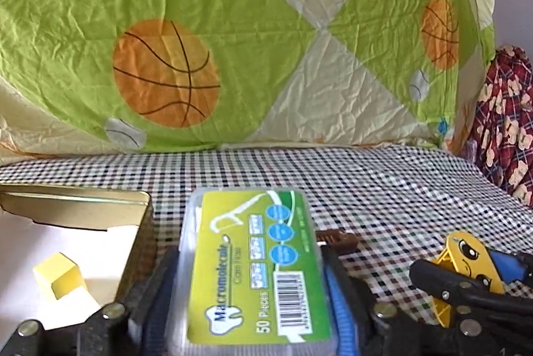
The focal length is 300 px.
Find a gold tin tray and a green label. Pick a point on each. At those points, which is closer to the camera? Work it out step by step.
Gold tin tray: pixel (89, 208), depth ≈ 25.3 cm
Green label: pixel (256, 289), depth ≈ 9.2 cm
Depths: 9.2 < 25.3
Closer to the camera: green label
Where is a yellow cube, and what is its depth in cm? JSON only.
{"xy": [59, 275], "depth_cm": 16.8}
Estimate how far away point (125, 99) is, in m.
0.390
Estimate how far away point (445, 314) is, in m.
0.139
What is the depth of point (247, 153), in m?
0.493
